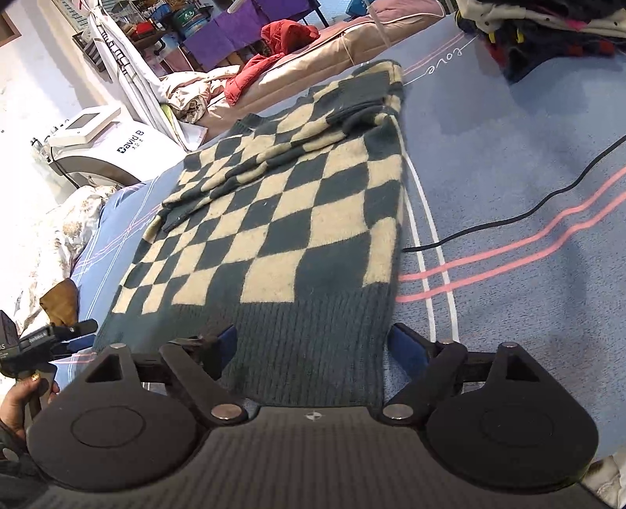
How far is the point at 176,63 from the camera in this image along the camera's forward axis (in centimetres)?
177.7

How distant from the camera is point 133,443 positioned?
0.040 meters

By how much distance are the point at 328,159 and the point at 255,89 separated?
3.491 feet

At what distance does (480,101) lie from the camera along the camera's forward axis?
22.4cm

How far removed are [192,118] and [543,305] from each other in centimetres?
149.9

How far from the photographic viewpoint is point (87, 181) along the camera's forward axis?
93.7cm

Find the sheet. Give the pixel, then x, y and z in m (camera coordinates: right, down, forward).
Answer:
(527, 129), at (0.171, -0.104, 0.176)

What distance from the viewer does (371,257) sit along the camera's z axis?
0.652 ft

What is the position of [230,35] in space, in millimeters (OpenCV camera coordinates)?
(-641, -1626, 1614)

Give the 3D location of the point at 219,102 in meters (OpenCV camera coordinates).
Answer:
(-0.466, -0.734, 1.191)

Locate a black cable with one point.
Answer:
[528,213]

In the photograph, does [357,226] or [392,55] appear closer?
[357,226]

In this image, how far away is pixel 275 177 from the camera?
0.354 metres

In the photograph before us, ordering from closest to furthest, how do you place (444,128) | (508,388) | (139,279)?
(508,388), (444,128), (139,279)

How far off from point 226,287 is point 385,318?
154mm

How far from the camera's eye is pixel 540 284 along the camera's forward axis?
13.6 cm

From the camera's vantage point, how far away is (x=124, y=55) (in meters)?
0.925

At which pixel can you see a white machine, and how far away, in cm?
(102, 144), 91.1 cm

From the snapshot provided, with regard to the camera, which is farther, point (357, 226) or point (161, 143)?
point (161, 143)

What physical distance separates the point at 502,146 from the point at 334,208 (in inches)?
6.13
